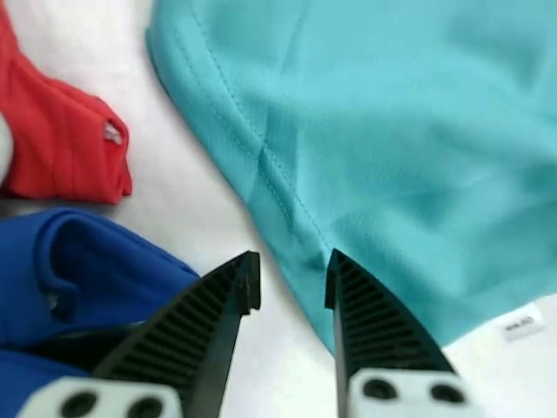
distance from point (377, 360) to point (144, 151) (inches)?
3.9in

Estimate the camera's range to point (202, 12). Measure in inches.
4.7in

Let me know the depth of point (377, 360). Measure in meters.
0.085m

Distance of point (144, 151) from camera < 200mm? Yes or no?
Yes

